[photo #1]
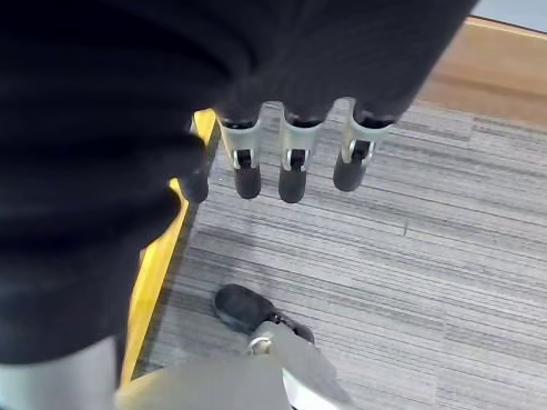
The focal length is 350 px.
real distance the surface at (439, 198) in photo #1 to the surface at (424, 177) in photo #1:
4 cm
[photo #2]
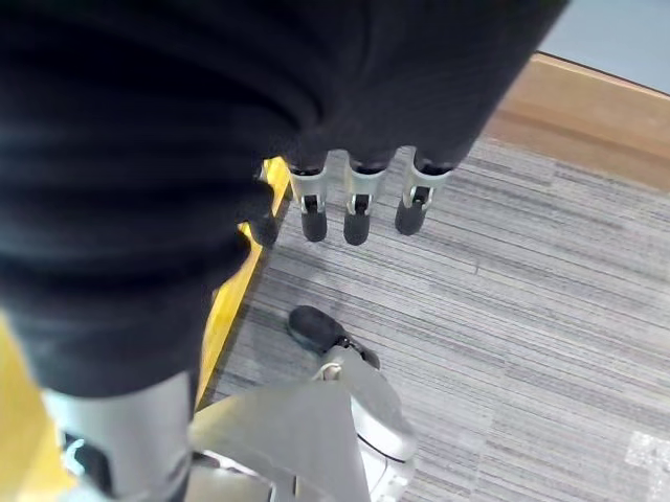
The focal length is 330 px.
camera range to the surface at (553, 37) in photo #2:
37 cm
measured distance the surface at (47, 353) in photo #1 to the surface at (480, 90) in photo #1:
63 cm
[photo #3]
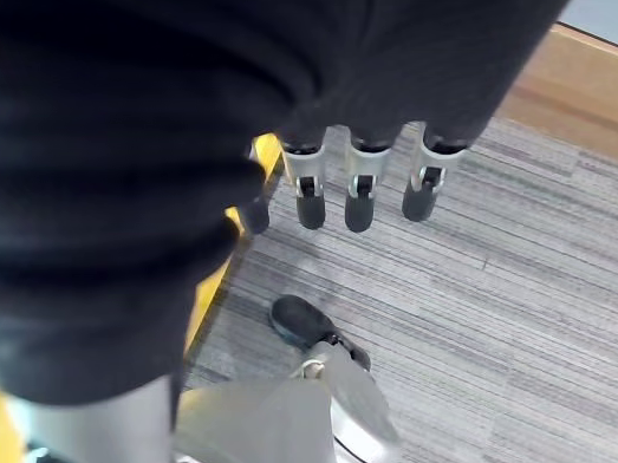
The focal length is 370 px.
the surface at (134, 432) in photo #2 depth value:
7 cm
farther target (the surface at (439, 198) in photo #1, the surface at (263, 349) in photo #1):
the surface at (439, 198) in photo #1
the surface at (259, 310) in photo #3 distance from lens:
54 cm
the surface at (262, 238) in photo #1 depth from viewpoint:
56 cm
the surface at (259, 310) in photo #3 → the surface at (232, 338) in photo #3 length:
6 cm
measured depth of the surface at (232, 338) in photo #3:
54 cm
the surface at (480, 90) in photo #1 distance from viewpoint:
55 cm
